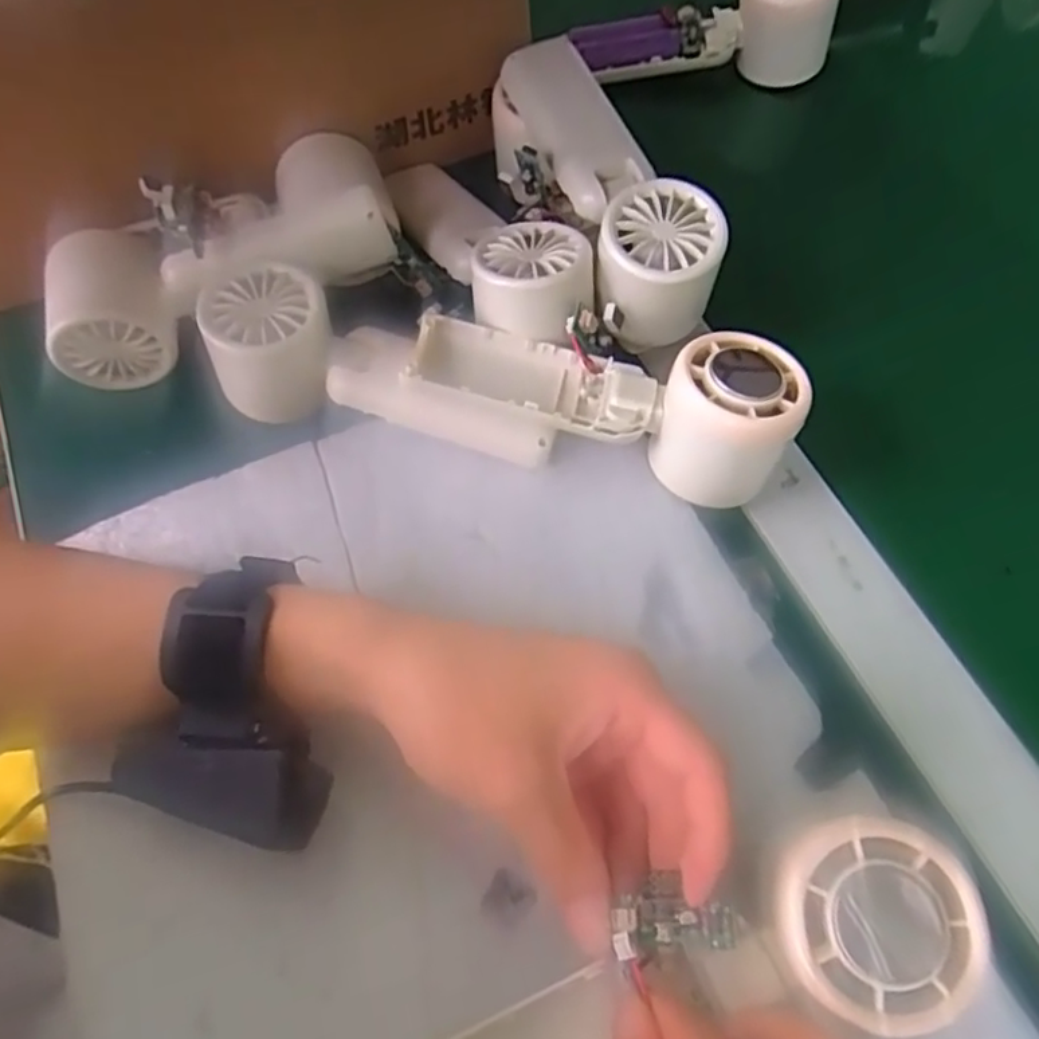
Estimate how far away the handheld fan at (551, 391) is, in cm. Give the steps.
Endpoints: (327, 391), (804, 426)
True span ≈ 21.0 cm
Span in the image = √((804 − 327)² + (426 − 391)²) = 478 px
Focal length ≈ 790 px
Distance from the camera = focal length × true span / span in the image = 790 × 21.0 / 478 = 34.7 cm
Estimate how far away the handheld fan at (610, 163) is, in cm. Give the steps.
Endpoints: (510, 55), (701, 319)
True span ≈ 15.5 cm
Span in the image = √((701 − 510)² + (319 − 55)²) = 326 px
Distance from the camera = focal length × true span / span in the image = 790 × 15.5 / 326 = 37.6 cm
